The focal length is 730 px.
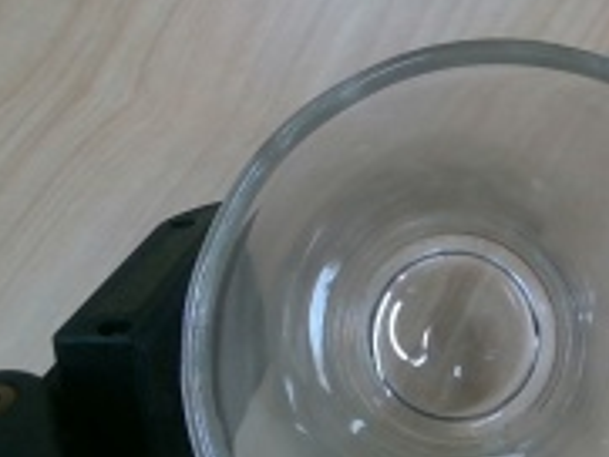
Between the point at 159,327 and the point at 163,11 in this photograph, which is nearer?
the point at 159,327

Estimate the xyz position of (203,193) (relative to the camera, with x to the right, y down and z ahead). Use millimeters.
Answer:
(-30, -11, 232)

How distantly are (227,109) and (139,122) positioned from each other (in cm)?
2.8

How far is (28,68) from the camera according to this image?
0.253m

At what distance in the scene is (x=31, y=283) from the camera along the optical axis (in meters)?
0.239

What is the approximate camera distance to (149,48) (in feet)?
0.802

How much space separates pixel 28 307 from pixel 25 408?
0.573ft

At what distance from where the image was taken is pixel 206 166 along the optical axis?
0.233 metres

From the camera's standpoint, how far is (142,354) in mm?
76

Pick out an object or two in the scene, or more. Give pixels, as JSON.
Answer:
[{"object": "glass", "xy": [499, 337]}]

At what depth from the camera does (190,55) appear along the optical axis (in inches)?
9.49

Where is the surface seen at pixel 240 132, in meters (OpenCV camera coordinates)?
(-0.019, -0.030, 0.233)

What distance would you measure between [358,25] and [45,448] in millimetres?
188

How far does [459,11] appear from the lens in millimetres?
224

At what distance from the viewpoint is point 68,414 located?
0.078 metres
